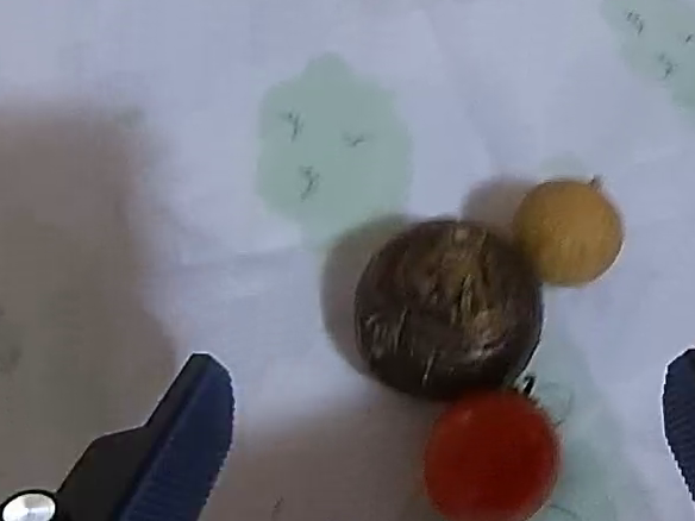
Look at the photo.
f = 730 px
Taking x to grow rightward, would the offset dx = x_centre - x_object for the tan fruit at [564, 219] be positive or negative? negative
Would a person facing the camera see the dark brown round fruit at [445, 306] to the left of the tan fruit at [564, 219]? no
